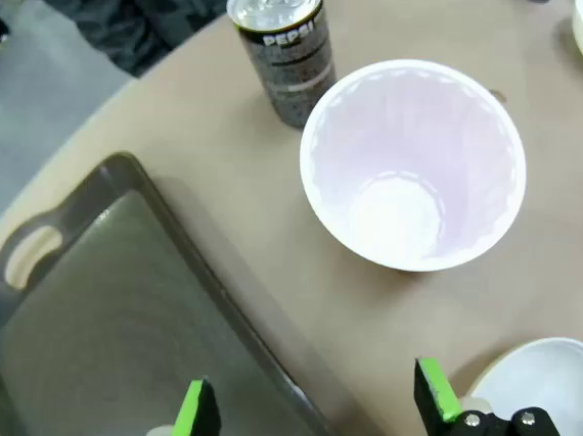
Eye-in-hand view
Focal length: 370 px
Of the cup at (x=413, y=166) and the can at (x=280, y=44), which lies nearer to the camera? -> the can
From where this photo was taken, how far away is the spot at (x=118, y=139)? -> 302 mm
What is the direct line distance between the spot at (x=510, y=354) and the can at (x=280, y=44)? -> 211 mm
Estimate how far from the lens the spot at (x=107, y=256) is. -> 272 mm
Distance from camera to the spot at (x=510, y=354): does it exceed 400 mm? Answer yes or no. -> no
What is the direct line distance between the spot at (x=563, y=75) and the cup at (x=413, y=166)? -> 187 mm
